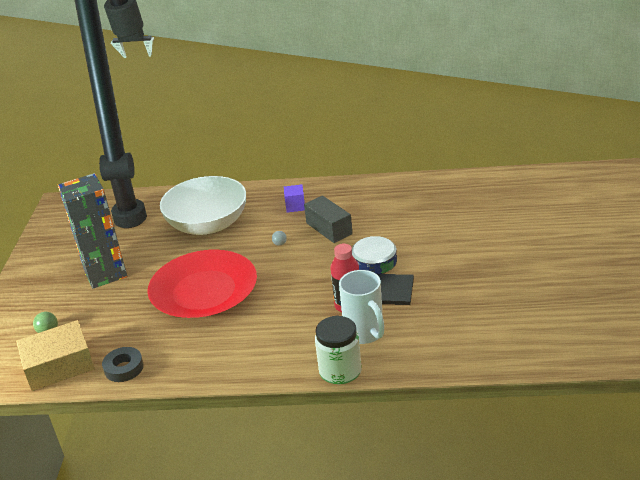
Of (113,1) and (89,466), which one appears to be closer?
(113,1)

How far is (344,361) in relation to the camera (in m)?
1.409

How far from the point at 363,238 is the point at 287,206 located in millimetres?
226

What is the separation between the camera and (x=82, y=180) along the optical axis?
165.3 centimetres

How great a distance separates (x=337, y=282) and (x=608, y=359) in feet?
1.524

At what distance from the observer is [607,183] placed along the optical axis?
185.0 centimetres

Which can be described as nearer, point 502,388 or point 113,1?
point 502,388

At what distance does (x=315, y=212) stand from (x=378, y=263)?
7.82 inches

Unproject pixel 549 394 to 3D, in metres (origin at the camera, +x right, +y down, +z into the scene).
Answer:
(0.365, 0.246, 1.418)

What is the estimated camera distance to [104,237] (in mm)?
1671

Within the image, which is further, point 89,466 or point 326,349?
point 89,466

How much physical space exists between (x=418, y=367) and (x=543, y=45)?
2.936m

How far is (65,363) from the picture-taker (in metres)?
1.496

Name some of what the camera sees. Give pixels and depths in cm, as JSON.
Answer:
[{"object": "box", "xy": [54, 355], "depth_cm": 149.0}, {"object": "jar", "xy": [338, 350], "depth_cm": 139.7}]

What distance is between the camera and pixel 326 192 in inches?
75.67

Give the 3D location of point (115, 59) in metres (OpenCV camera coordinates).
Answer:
(-1.129, -0.996, 4.925)

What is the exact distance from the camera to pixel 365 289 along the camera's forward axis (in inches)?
60.32

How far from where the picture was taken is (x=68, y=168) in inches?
156.03
